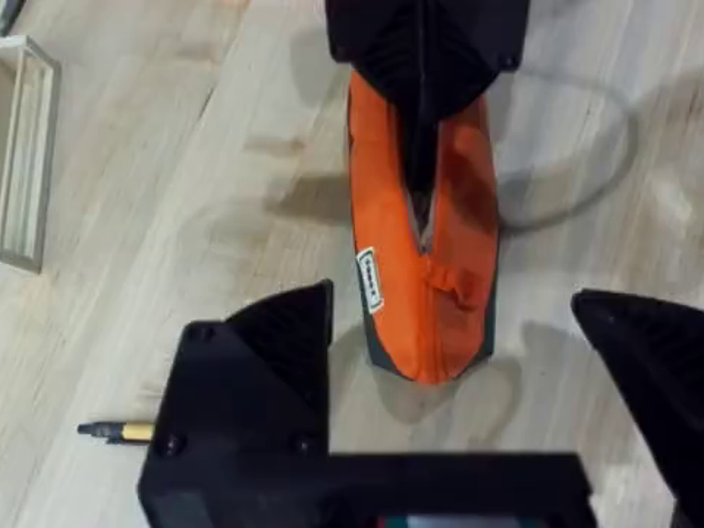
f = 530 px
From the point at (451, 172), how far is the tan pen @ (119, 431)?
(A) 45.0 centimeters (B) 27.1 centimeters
B
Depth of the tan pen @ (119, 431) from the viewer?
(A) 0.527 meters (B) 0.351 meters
B
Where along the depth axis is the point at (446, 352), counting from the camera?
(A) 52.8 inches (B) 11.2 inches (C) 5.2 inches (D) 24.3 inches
B
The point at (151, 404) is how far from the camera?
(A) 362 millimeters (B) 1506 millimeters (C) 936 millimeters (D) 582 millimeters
A
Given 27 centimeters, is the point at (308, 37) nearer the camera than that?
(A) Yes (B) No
B
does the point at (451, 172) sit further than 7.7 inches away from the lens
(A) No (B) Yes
B
